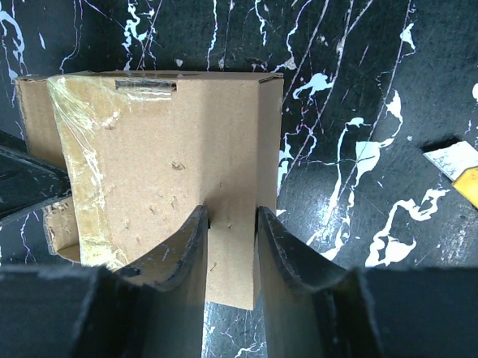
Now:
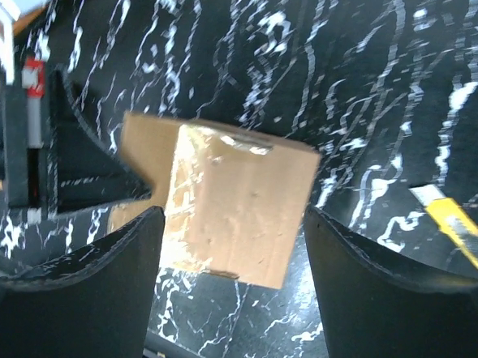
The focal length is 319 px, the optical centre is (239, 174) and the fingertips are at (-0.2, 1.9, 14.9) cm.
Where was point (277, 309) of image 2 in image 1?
[241, 336]
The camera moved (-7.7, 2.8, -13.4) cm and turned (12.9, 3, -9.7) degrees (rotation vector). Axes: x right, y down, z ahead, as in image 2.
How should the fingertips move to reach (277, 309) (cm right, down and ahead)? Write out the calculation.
Match in image 1: (241, 336)
Lens distortion: small
Without the rotation = (241, 336) rotated by (-12.9, -3, 9.7) degrees = (185, 437)
Shift in y = 437 − 309 = 128 px
Pixels from centre = 437 − 174 = 263 px
Depth = (focal length × move down − pixels from centre × move ahead) / shift = (319 × 2.8 − 263 × (-13.4)) / 128 = (893.2 − (-3524.2)) / 128 = 4417.4 / 128 = 34.5 cm
Right of the camera ≈ 4.1 cm
Down from the camera ≈ 14.8 cm
Offset = (right, down, depth) − fingertips = (4.1, 14.8, 34.5) − (-0.2, 1.9, 14.9) = (4.3, 12.9, 19.6) cm
Between the fingers? no
